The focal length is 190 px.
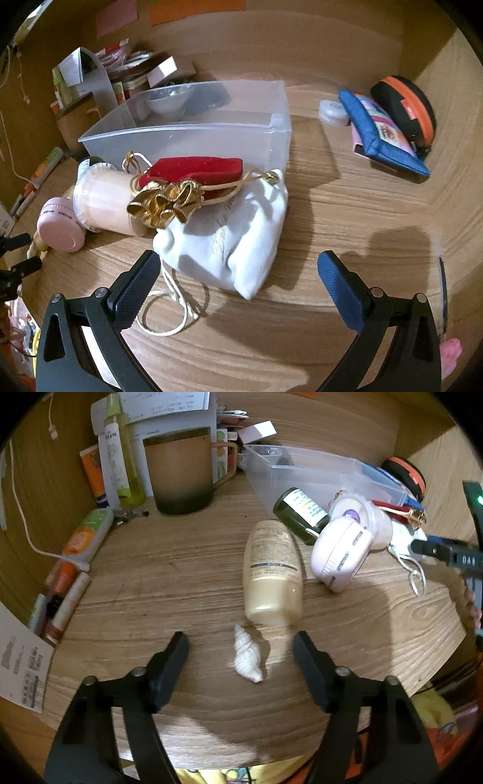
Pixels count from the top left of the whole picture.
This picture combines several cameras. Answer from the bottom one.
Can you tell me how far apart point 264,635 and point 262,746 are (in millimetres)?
78

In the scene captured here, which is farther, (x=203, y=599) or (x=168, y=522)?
(x=168, y=522)

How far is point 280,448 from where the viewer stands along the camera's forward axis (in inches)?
10.41

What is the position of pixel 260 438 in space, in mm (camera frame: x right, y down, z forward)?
(37, -287, 271)

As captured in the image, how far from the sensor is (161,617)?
13.5cm

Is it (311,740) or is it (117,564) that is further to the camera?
(117,564)

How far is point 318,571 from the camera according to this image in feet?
0.45

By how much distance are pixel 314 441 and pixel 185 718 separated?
54.8 centimetres

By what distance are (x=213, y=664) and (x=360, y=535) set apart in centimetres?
13.5

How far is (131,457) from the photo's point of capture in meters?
0.20

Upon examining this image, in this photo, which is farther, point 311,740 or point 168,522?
point 168,522

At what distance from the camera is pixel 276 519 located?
0.22m

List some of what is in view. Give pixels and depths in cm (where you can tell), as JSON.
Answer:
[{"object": "pale jar", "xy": [369, 518], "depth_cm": 14.1}, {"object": "small white spiral shell", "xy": [247, 658], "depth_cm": 11.0}, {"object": "dark green bottle", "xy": [298, 512], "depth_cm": 16.6}, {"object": "brown mug", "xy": [180, 473], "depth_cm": 18.0}, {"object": "clear plastic container", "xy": [286, 482]}, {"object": "cream bottle", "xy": [273, 572], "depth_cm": 13.0}]

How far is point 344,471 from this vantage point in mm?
315

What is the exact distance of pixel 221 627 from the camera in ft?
0.43

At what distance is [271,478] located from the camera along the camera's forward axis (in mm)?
180

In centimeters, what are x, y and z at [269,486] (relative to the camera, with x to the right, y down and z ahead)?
(3.3, -11.9, 19.3)

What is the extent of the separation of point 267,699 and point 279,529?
0.465 feet
